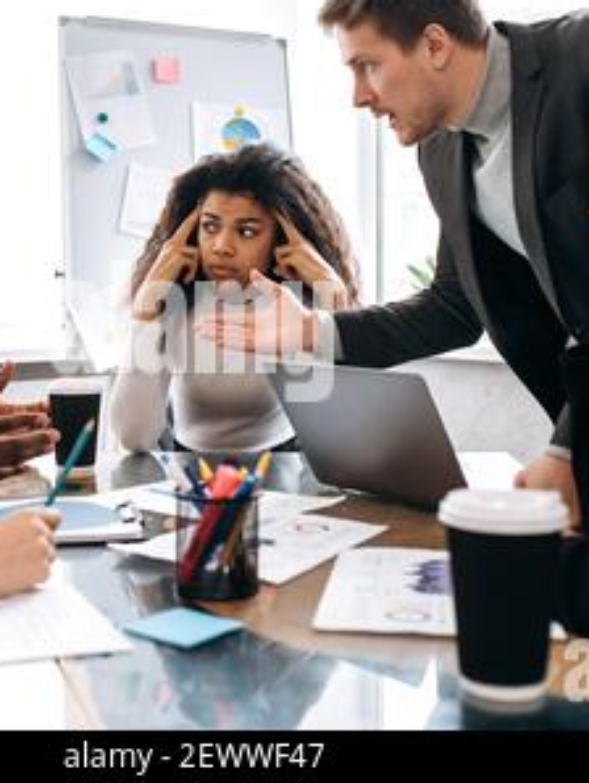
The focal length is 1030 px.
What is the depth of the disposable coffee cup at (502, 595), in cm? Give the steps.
Opposite edges: (502, 489), (502, 703)
Real size across the line of sight ≈ 14.2 cm
Size in pixels = 703 − 489 = 214 px
Depth = focal length × real size / size in pixels = 1030 × 14.2 / 214 = 68.3 cm
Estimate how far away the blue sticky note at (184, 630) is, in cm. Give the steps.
Opposite edges: (124, 630), (243, 624)
Real size across the line of sight ≈ 9.8 cm
Size in pixels = √((243 − 124)² + (630 − 624)²) = 119 px
Depth = focal length × real size / size in pixels = 1030 × 9.8 / 119 = 84.8 cm
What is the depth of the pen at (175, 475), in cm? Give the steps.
Opposite edges: (168, 451), (188, 492)
Real size across the line of sight ≈ 6.9 cm
Size in pixels = √((188 − 168)² + (492 − 451)²) = 46 px
Depth = focal length × real size / size in pixels = 1030 × 6.9 / 46 = 154.5 cm
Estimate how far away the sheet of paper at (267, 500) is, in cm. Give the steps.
Opposite edges: (129, 494), (336, 505)
Real size across the line of sight ≈ 26.9 cm
Size in pixels = √((336 − 129)² + (505 − 494)²) = 207 px
Depth = focal length × real size / size in pixels = 1030 × 26.9 / 207 = 133.9 cm
